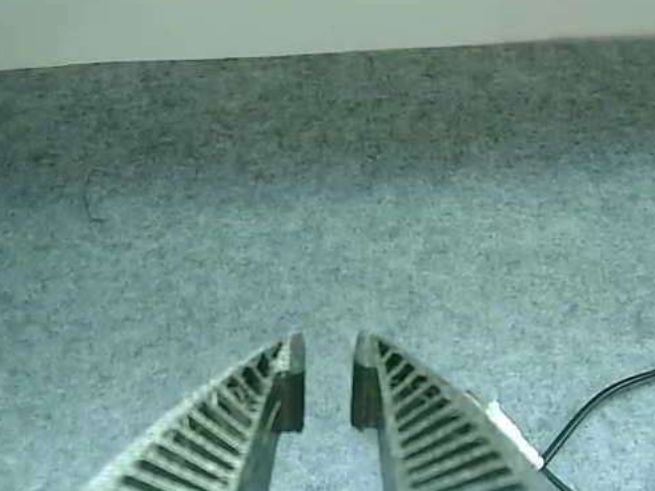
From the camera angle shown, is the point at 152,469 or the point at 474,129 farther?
the point at 474,129

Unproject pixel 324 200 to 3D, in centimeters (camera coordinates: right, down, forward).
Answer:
(-0.2, -2.8, 37.5)

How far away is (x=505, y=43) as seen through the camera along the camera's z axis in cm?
42.7

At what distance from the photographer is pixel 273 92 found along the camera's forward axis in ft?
1.323

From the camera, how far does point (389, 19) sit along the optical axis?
0.397 metres

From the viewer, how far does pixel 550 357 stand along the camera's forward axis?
1.128 feet

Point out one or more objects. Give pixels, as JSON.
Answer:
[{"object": "thin black wire", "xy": [614, 390]}]

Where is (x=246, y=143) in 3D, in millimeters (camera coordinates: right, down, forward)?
(-52, -66, 388)

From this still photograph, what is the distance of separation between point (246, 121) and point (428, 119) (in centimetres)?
12.0

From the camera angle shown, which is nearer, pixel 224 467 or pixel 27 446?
pixel 224 467

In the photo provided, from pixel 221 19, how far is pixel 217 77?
0.039 meters

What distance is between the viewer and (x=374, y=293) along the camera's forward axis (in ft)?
1.162

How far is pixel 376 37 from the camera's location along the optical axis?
41.0 centimetres

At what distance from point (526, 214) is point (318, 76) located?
0.166 meters

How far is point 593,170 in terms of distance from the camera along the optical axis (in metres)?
0.390

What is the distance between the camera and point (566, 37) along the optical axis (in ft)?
1.409

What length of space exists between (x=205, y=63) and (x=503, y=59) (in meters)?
0.208

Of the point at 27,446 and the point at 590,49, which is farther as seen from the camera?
the point at 590,49
